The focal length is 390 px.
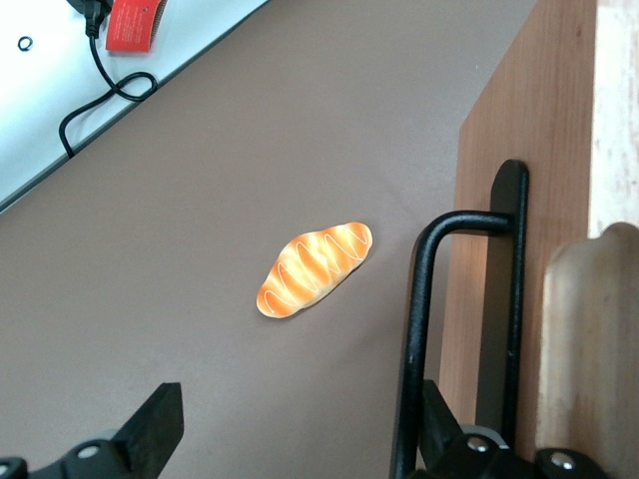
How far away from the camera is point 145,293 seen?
41.5cm

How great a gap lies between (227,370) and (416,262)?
0.309 meters

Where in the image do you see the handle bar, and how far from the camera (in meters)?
(414, 330), 0.138 meters

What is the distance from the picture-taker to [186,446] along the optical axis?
1.279 ft

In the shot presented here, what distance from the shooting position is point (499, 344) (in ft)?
0.459

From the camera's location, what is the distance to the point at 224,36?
1.485 ft

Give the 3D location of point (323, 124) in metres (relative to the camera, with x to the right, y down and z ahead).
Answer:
(0.002, -0.132, 0.421)

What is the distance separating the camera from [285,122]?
42.6cm

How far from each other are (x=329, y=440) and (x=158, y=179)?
331mm

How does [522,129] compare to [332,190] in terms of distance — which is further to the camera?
[332,190]

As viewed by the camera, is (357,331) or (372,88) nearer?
(357,331)

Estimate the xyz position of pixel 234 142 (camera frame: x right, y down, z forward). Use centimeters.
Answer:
(-9.8, -11.4, 42.9)

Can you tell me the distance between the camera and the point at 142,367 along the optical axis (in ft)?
1.328

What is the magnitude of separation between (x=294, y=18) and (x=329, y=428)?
447 millimetres

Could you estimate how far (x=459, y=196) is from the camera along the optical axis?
0.235 meters

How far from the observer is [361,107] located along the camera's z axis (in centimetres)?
41.9

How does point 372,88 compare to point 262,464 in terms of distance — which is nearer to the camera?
point 262,464

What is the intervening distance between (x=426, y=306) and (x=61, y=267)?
43.9 centimetres
